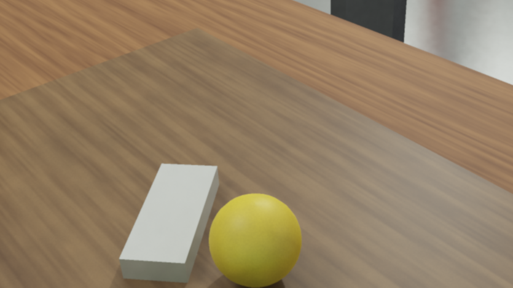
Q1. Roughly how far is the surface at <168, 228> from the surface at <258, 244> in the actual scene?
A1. 2.5 inches.

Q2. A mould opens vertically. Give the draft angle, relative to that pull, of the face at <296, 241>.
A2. 14°.

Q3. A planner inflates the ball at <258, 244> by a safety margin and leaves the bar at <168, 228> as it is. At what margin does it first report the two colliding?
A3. 0.5 inches.

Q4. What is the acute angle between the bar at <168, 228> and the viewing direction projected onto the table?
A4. 11°.

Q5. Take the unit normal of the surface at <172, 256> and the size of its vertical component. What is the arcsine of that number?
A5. 90°.

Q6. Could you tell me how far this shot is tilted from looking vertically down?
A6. 56°.

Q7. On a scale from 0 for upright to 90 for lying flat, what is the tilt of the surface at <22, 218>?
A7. 90°.

